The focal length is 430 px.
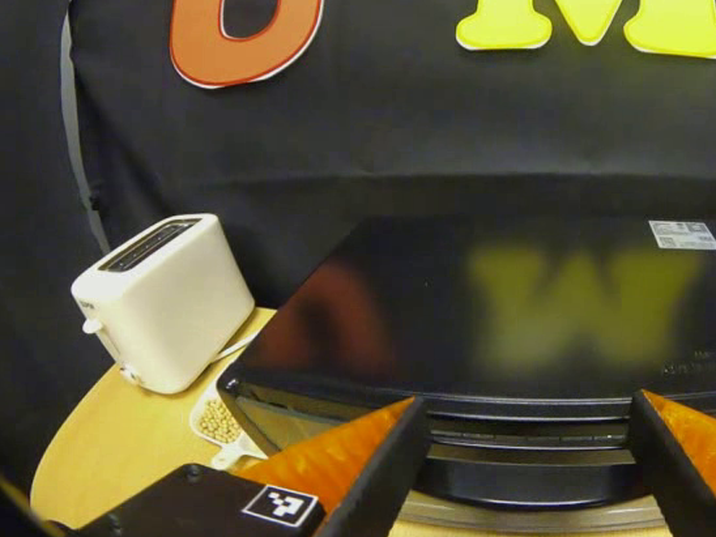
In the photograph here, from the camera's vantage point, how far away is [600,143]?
1.417 feet

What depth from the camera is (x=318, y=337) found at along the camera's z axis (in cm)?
21.5

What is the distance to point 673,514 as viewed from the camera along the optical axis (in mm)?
69

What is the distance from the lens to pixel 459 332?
19.4cm

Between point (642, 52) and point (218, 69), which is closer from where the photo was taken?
point (642, 52)

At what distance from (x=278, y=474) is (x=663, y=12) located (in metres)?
0.609

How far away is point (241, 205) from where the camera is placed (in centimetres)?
65.3

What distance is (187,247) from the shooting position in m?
0.490

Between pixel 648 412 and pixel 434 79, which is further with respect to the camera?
pixel 434 79

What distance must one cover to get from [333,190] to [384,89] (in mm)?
172

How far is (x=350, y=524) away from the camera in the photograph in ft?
0.272

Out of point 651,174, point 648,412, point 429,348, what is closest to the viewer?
point 648,412

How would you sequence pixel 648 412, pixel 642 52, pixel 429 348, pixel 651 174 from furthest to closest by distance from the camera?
pixel 651 174 > pixel 642 52 > pixel 429 348 > pixel 648 412

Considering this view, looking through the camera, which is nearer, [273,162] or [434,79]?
[434,79]

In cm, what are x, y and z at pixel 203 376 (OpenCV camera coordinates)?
(-21.5, 15.5, 50.5)

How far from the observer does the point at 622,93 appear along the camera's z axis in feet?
1.286

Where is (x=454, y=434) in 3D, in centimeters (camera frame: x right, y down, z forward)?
(3.2, 7.5, 15.2)

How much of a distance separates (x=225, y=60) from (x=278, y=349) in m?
0.544

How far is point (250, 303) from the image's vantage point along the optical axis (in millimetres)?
602

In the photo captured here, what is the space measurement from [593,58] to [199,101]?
584 mm

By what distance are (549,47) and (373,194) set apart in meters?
0.320

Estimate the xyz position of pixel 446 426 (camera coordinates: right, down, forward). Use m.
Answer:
(0.029, 0.070, 0.151)

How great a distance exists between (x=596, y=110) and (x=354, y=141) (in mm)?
321
